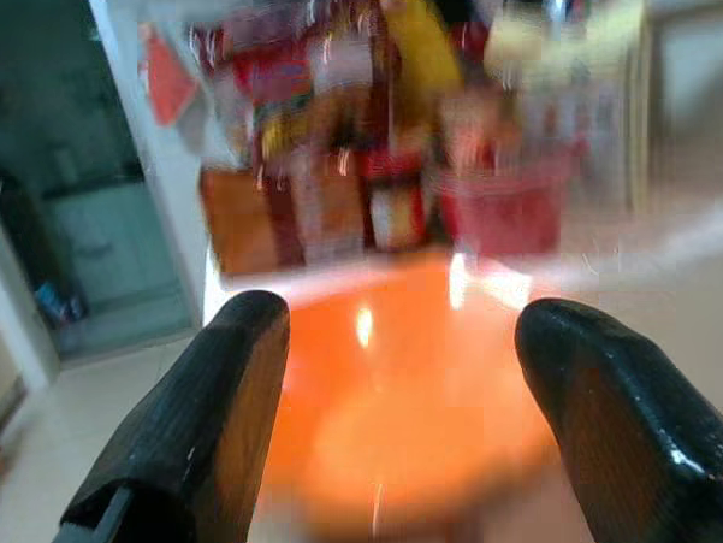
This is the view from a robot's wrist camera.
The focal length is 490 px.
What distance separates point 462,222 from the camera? From the lens, point 462,222 is about 46.5 centimetres away.
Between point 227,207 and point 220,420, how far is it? Point 227,207 lies at a distance from point 220,420 of about 48.1 centimetres.
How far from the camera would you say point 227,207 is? The estimated depth of point 227,207 from the camera is 51.9 centimetres.
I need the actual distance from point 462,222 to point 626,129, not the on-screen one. The estimated distance from point 626,129 to point 462,222 is 20.5 centimetres.
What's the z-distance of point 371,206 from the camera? Along the camera's viewing axis, point 371,206 is 52.3 centimetres out.
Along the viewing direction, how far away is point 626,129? Point 626,129 sits 49.7 centimetres from the camera.
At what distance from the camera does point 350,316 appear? Measured from the camera, point 350,316 is 32.1 centimetres away.
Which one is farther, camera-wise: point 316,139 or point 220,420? Comparing how far point 316,139 and point 220,420 are from the camera, the farther is point 316,139.
